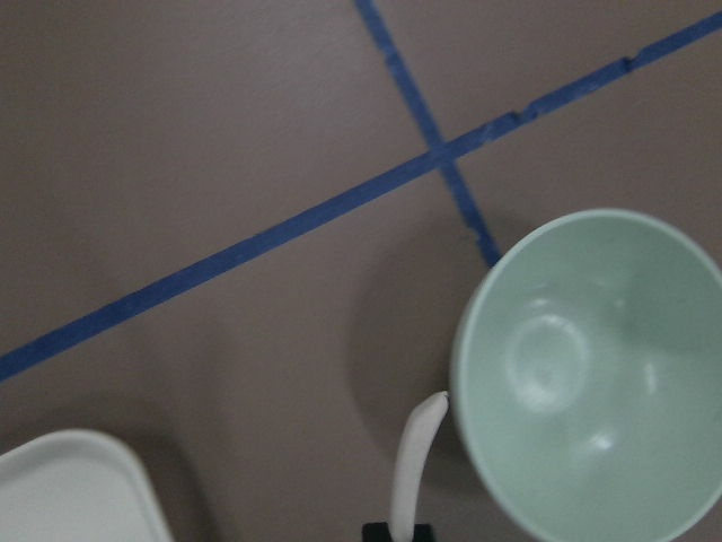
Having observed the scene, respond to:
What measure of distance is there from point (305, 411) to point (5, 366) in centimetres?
13.7

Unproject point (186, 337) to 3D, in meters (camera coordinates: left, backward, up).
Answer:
(0.084, -0.252, -0.030)

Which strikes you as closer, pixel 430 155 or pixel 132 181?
pixel 132 181

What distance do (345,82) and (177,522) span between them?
0.245m

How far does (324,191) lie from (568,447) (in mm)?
185

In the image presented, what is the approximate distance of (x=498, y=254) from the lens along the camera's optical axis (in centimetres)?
29.8

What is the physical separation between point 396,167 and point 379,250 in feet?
0.169

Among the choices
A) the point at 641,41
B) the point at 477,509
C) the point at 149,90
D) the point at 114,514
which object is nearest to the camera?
the point at 114,514

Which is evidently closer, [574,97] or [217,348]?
[217,348]

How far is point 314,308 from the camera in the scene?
26.7 centimetres

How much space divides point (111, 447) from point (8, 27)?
0.229m

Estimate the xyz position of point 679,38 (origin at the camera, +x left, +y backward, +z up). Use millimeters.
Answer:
(-223, -366, 165)

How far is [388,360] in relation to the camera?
267 millimetres

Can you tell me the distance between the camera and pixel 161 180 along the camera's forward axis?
27.3 centimetres

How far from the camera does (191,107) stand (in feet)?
0.940

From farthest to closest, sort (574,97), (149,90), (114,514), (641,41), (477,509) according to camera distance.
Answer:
(641,41)
(574,97)
(149,90)
(477,509)
(114,514)

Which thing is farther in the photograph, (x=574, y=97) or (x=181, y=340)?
(x=574, y=97)

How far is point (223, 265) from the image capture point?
0.266 m

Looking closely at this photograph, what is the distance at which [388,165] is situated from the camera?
0.980 ft

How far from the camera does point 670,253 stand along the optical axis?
258mm

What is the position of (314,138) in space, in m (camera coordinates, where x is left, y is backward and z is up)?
(0.027, -0.295, 0.076)

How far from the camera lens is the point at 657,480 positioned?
0.837 ft

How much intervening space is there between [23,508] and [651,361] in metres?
0.308
